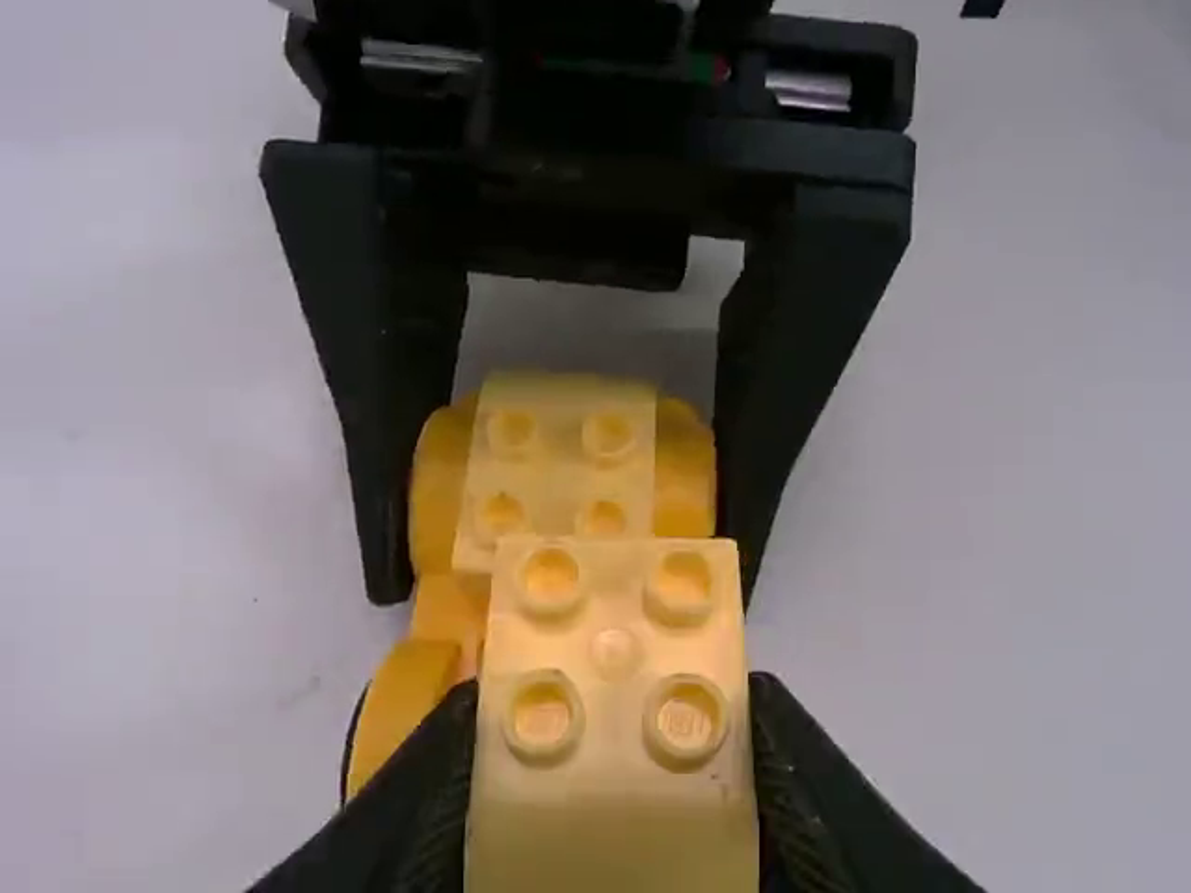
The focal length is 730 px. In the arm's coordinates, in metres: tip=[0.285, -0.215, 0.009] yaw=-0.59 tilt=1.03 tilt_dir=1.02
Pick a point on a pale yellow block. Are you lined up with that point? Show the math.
Pale yellow block: pixel (615, 800)
Going straight down, the gripper lands at: (615, 717)
Gap right in the image ≈ 0.000 m
Gap up in the image ≈ -0.011 m
Image right, in the arm's axes = (cos(yaw), sin(yaw)) = (cos(-0.59), sin(-0.59)) = (0.831, -0.556)
Image up, in the arm's axes = (-sin(yaw), cos(yaw)) = (0.556, 0.831)
Move = gap right × image right + gap up × image up = 0.000 × (0.831, -0.556) + (-0.011) × (0.556, 0.831) = (-0.006, -0.009) m
Target = tip + move = (0.285, -0.215) + (-0.006, -0.009) = (0.279, -0.224) m
Length of the move = √((-0.006)² + (-0.009)²) = 0.011 m
Lined up (within 0.02 m)? 0.011 < 0.02, so yes
